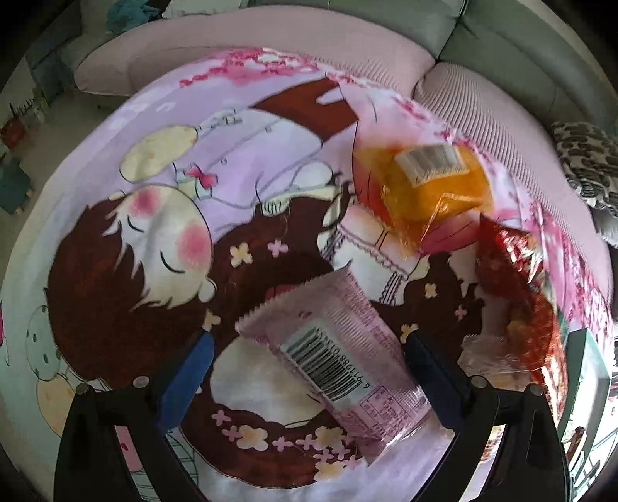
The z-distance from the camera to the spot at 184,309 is 119 millimeters.
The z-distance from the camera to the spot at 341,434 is 107 millimeters.
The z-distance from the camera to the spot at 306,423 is 108 millimeters.
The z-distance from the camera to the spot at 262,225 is 137 millimeters.
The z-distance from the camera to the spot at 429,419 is 112 millimeters.
